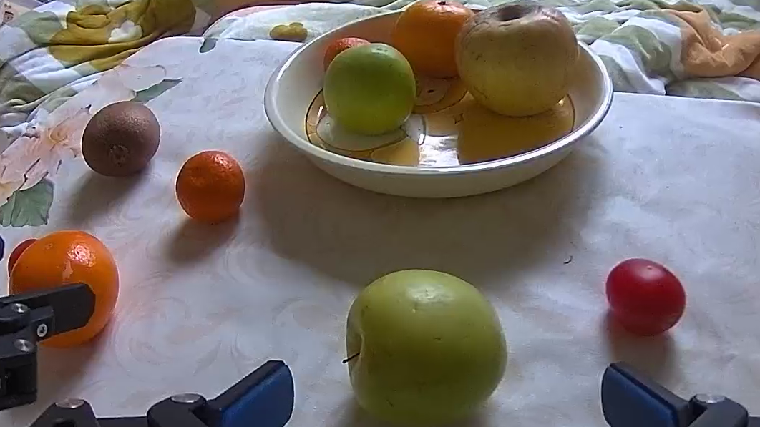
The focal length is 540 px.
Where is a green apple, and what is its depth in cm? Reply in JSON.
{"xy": [426, 352], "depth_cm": 15.3}
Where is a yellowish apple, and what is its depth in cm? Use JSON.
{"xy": [517, 55], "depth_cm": 26.3}
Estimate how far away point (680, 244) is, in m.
0.24
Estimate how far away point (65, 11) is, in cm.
81.0
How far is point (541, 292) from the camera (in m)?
0.22
